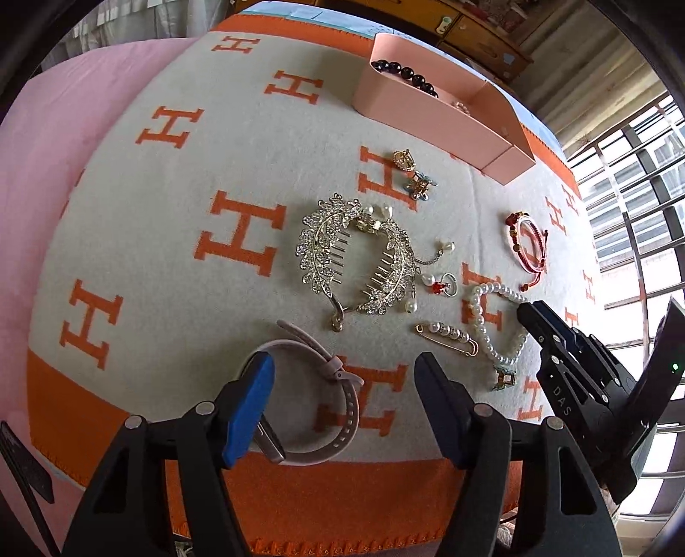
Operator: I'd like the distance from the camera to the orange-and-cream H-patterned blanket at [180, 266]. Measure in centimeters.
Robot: 12.6 cm
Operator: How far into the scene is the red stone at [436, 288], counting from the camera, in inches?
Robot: 6.4 in
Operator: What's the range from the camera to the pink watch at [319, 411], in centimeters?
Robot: 13.2 cm
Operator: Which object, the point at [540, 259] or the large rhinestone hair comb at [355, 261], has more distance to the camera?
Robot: the point at [540, 259]
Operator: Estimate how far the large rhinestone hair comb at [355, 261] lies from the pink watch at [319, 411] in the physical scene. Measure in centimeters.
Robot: 8.8 cm
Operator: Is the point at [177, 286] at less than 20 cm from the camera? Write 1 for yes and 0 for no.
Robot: 1
